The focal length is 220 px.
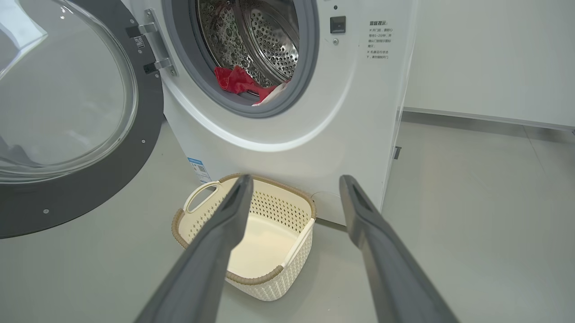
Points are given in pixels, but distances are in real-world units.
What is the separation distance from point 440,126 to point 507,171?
0.34m

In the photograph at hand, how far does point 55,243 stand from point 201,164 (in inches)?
23.46

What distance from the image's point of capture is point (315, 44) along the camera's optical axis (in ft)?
1.18

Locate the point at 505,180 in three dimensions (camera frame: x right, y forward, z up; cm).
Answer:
(71.4, 67.2, -1.3)

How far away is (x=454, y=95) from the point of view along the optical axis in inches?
32.84

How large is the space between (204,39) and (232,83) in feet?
0.42

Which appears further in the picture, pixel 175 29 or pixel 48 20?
pixel 175 29

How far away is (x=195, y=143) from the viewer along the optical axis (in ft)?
2.17

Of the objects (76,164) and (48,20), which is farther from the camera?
(76,164)

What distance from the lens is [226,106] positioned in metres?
0.54

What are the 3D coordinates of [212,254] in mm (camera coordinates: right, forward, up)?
(-23, 71, -25)

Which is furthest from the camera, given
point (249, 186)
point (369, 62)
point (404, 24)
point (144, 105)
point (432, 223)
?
point (432, 223)

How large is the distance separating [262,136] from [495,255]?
25.13 inches

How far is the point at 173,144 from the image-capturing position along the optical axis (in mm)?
1180

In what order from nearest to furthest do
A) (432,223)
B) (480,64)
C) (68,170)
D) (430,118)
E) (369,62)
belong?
(369,62) < (68,170) < (432,223) < (480,64) < (430,118)

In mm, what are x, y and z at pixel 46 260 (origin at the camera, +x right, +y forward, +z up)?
(-783, 681, -279)

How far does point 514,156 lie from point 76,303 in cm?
144.1

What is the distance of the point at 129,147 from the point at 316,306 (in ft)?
1.87

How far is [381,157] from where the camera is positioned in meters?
0.41

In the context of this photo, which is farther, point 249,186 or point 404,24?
point 404,24

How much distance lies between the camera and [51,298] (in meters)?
0.57

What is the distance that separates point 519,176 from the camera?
2.200 feet

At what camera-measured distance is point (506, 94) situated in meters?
0.75
